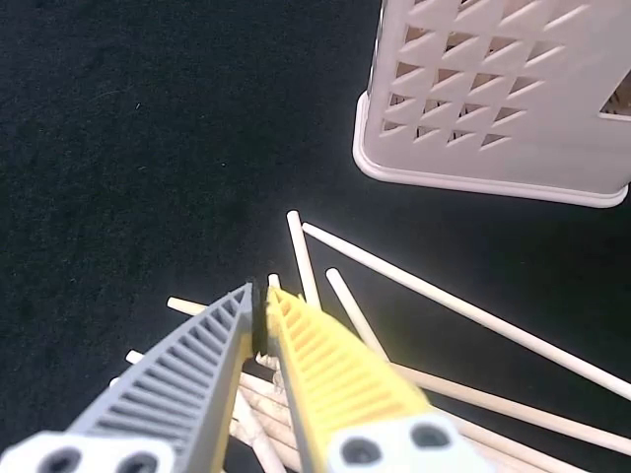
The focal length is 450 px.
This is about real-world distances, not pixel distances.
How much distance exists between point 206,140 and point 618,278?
219 mm

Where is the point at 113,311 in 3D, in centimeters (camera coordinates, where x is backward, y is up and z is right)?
(-19.3, -3.5, -8.2)

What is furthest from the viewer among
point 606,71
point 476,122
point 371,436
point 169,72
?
point 169,72

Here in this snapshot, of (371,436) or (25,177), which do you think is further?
(25,177)

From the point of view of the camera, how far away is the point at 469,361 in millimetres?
188

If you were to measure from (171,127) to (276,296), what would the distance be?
15.8cm

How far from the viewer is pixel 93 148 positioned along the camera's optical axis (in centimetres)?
24.2

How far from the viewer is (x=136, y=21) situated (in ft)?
1.00

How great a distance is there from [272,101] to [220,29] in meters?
0.08

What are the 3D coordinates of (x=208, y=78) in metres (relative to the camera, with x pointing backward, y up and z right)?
(-0.278, 0.094, -0.059)

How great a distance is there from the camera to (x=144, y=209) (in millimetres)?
222

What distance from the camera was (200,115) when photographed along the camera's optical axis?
0.851ft

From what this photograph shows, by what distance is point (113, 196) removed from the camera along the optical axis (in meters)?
0.23

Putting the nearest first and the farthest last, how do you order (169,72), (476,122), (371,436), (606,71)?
(371,436), (606,71), (476,122), (169,72)

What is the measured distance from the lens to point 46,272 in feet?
0.66

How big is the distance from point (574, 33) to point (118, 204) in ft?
0.68

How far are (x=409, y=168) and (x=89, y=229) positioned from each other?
0.16 metres

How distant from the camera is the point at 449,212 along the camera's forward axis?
22.9 centimetres

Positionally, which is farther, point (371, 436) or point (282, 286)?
point (282, 286)

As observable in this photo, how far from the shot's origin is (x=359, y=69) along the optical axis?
0.950ft

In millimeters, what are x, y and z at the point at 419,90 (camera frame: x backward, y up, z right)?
(-192, 60, 49)

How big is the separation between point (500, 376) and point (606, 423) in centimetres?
4.3

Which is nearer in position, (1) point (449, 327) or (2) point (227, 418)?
(2) point (227, 418)
